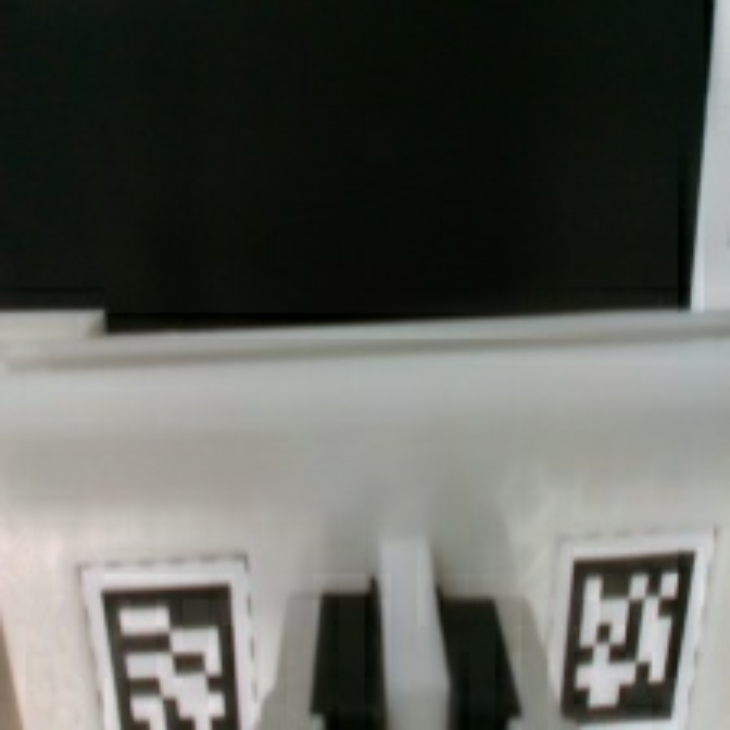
point (x=66, y=190) depth	0.134 meters
point (x=210, y=131) z-depth	0.135 meters
camera range to point (x=686, y=70)	0.147 meters
distance between point (x=324, y=239) and point (x=516, y=171)	0.056 meters
spatial distance point (x=66, y=190) to point (x=210, y=131)	0.038 meters
distance point (x=246, y=203) to point (x=457, y=249)	0.060 meters
